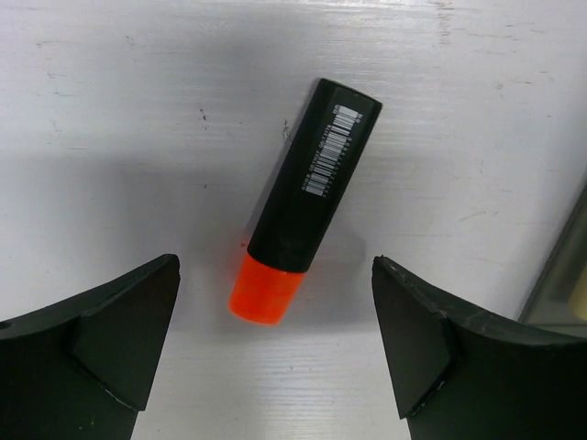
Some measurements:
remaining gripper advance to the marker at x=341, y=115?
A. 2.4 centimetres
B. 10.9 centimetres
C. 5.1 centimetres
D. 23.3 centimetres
A
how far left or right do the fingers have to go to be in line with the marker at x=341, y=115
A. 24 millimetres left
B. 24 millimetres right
B
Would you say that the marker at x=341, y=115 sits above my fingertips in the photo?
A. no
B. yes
B
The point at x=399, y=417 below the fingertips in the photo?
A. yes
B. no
A
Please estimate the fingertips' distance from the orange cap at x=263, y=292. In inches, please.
0.5 inches.
